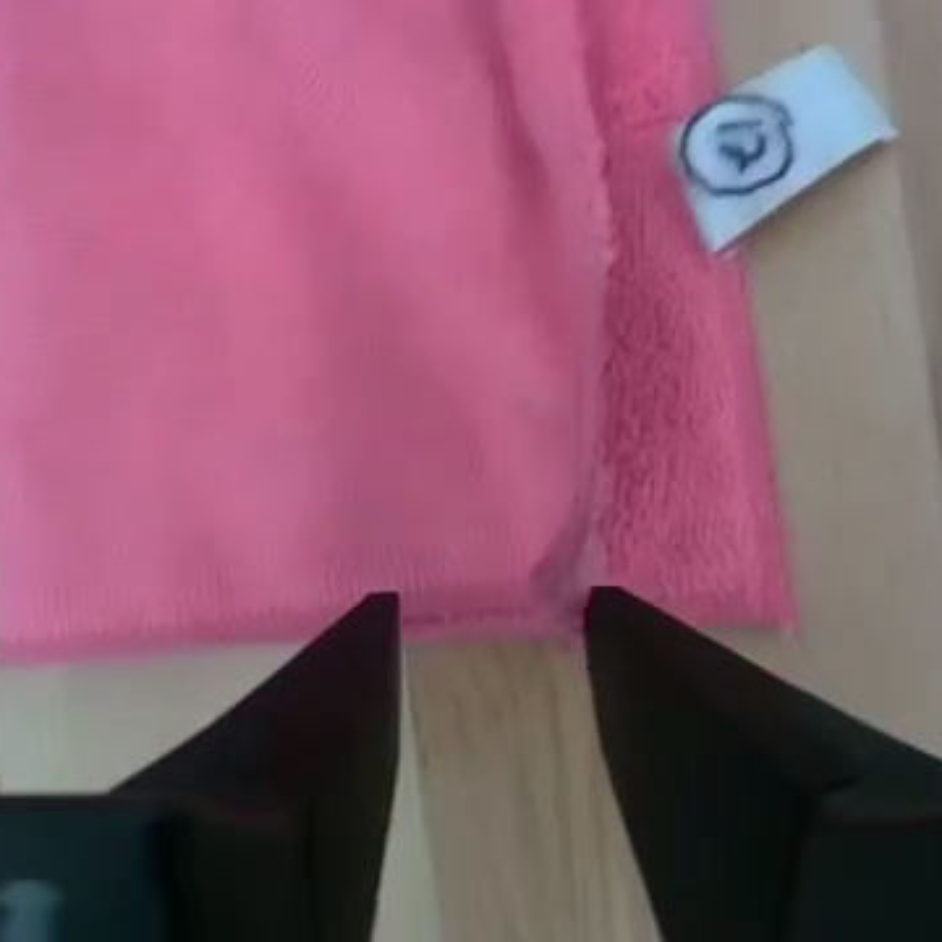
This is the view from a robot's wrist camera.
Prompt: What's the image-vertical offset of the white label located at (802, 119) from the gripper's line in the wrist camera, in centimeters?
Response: 6.4 cm up

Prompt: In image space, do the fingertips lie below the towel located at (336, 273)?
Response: yes

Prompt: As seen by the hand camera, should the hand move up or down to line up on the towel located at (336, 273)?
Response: up

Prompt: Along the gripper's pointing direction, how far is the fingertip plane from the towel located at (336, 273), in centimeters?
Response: about 5.7 cm

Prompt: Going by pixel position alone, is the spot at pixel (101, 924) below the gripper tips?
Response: yes

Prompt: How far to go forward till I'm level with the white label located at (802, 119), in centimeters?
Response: about 4.8 cm

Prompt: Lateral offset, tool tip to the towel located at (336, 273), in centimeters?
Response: 2.4 cm to the left

